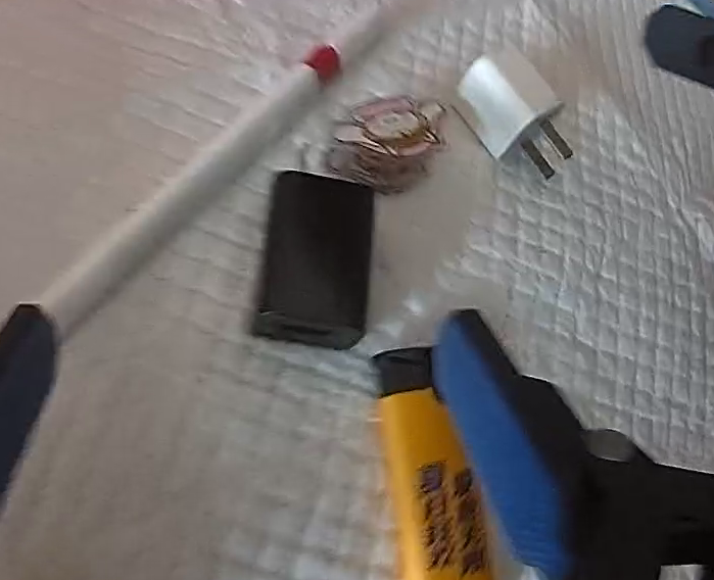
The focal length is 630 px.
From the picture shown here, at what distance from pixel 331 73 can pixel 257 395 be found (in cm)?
10.8

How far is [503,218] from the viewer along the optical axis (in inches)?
8.17

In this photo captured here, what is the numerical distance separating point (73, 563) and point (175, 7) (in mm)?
183

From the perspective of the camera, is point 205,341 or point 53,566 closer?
point 53,566

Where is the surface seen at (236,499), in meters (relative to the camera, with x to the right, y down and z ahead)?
(-0.028, 0.053, 0.151)

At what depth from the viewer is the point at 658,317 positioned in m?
0.214

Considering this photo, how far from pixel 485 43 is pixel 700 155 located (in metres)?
0.117

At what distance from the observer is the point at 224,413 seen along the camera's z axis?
0.158 m

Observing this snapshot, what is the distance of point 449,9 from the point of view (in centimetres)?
24.3

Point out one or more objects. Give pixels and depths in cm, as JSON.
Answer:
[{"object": "yellow plastic lighter", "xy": [442, 529], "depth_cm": 15.2}]

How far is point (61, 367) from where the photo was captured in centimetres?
14.8

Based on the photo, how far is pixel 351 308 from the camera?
6.27 inches

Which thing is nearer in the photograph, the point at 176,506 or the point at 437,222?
the point at 176,506

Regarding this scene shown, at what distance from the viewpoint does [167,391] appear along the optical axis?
155mm

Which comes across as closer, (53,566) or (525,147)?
(53,566)

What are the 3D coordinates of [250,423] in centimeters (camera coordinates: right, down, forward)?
(-2.6, 3.5, 15.9)

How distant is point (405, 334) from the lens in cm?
18.1

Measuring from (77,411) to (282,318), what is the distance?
0.187 feet
